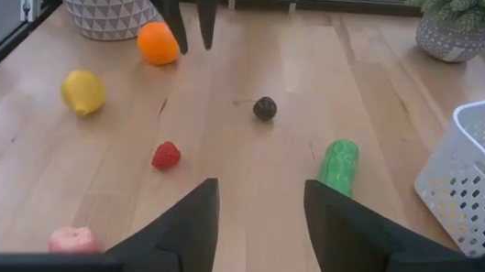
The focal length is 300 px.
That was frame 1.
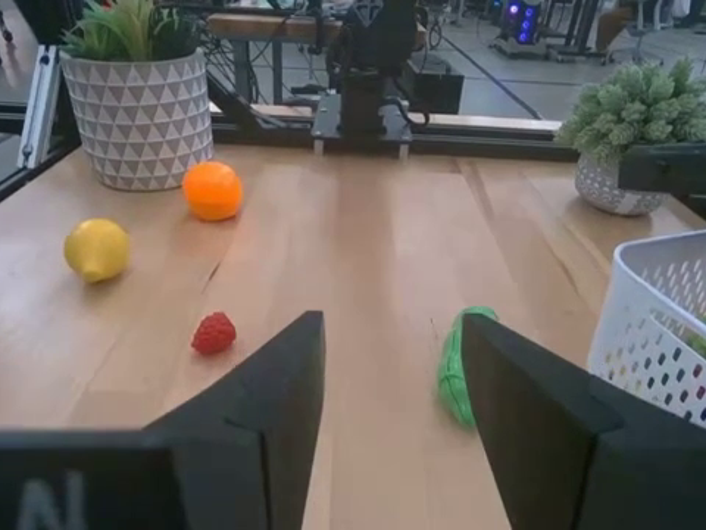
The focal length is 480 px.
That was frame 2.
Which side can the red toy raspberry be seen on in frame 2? Left
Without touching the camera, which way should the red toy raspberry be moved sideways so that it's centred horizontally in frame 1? Right
